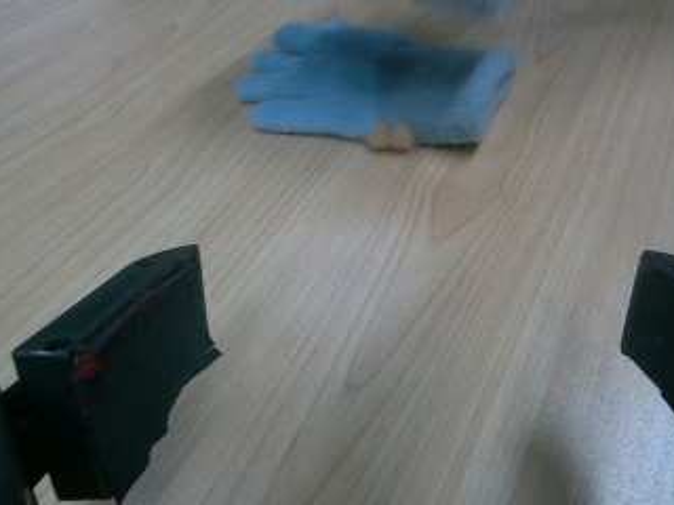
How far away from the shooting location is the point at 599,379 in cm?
11.6

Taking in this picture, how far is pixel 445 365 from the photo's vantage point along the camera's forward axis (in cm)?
12.6

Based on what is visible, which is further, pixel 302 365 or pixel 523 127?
pixel 523 127

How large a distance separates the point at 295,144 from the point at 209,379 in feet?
0.356

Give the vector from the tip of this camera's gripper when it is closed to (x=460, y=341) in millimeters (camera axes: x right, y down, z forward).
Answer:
(17, 18, 17)

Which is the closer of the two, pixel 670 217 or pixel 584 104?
pixel 670 217

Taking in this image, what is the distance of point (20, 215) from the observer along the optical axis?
0.196m

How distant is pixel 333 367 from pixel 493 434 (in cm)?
4.6

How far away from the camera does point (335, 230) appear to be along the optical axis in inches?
6.49

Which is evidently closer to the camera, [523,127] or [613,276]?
[613,276]

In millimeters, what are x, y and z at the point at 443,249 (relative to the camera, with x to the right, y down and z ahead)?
(36, -1, 152)

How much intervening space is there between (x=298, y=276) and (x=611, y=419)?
0.099 metres

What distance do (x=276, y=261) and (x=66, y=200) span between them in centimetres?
10.2

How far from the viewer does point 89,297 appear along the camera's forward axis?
7.4 centimetres

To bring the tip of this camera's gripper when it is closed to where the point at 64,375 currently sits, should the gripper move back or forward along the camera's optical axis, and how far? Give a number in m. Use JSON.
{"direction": "back", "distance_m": 0.052}

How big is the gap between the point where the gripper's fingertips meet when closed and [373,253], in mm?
44

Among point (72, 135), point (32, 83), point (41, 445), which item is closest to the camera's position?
point (41, 445)

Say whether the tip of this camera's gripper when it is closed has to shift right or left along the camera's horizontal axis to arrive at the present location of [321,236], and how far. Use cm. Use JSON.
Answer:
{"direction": "left", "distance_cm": 2.4}

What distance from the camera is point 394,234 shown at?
15.9cm

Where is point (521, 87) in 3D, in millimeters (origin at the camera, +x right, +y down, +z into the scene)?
(85, -76, 204)

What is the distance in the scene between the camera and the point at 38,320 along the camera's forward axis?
15.9cm

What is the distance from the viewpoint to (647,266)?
8.0 centimetres

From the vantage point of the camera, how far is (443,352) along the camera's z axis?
12.8cm

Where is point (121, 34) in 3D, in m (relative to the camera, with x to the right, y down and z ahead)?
(-0.136, -0.139, 0.301)

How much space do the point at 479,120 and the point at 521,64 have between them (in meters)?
0.071

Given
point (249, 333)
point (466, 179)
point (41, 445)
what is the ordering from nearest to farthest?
1. point (41, 445)
2. point (249, 333)
3. point (466, 179)

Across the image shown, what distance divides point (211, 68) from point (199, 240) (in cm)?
12.9
